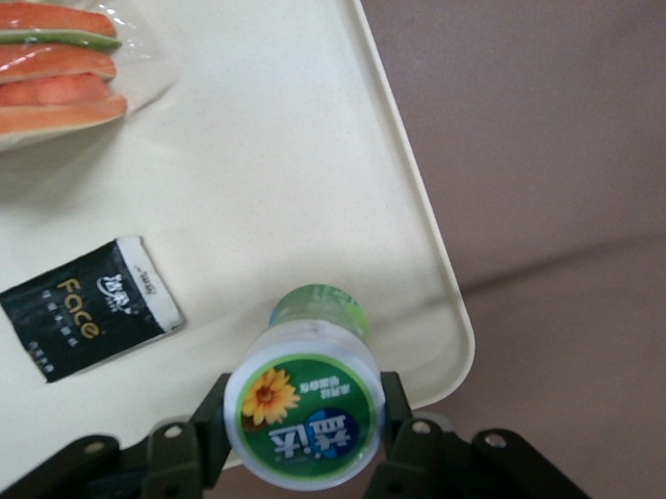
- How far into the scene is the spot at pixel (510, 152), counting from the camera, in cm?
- approximately 21.0 cm
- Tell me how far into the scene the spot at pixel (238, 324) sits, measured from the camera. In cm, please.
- approximately 22.8 cm
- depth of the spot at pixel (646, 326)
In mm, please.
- approximately 220 mm
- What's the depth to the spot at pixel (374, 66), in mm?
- approximately 204 mm
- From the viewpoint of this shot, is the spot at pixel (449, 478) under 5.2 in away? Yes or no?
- yes
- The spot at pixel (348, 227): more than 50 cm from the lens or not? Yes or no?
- no
